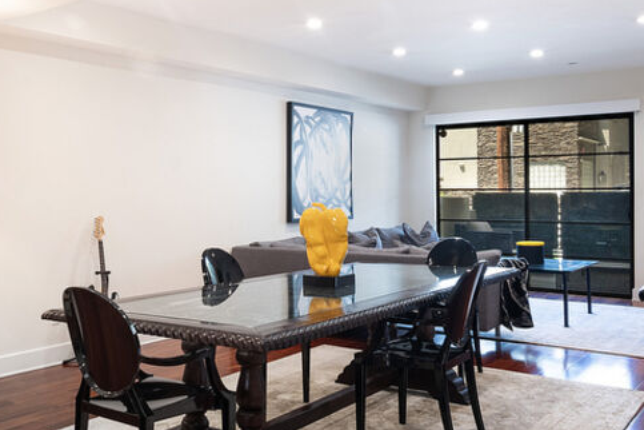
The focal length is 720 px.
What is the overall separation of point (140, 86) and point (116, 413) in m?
3.89

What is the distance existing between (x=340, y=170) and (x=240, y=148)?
1772 mm

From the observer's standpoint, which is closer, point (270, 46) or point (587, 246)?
point (270, 46)

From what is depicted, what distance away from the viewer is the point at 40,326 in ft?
17.2

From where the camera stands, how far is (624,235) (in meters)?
8.74

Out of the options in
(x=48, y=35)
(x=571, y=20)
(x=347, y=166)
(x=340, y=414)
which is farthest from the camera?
(x=347, y=166)

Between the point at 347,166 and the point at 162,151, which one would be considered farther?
the point at 347,166

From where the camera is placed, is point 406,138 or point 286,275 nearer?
point 286,275

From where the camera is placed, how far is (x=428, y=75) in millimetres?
8760

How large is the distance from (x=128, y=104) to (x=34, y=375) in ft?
7.47

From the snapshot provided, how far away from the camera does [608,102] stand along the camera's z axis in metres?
8.62

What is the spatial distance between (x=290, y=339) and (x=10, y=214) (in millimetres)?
3304

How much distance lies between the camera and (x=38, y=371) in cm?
508

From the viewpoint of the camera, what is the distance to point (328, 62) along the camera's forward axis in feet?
24.9

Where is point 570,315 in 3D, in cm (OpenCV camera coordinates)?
(242, 98, 735)

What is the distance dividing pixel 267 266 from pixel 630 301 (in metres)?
4.54

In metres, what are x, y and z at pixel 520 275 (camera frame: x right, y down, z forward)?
(1.64, 0.50, 6.17)

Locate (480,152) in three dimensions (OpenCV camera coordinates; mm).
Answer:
(2076, -840, 9698)

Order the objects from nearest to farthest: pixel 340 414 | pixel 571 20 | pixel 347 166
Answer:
pixel 340 414
pixel 571 20
pixel 347 166

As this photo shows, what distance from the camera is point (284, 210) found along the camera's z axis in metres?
7.56

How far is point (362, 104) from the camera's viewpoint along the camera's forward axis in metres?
8.97

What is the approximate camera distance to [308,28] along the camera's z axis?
238 inches

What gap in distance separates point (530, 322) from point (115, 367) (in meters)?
4.23
